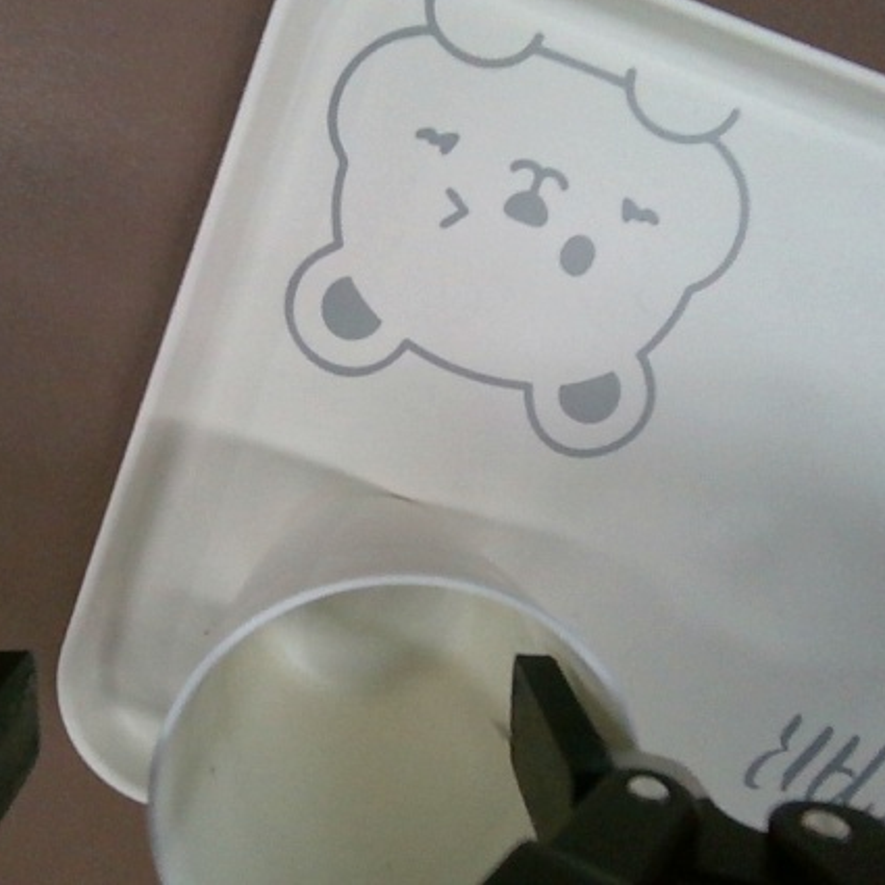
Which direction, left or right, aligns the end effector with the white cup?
Right.

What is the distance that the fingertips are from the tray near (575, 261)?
12.1 centimetres.

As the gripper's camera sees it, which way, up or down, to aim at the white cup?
Down.

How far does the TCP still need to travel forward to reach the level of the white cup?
1.6 centimetres.

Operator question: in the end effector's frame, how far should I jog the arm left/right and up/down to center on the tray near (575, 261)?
7.0 centimetres to the right, 9.1 centimetres up.

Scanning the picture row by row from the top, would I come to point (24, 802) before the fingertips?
No.

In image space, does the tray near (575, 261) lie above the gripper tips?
Yes.

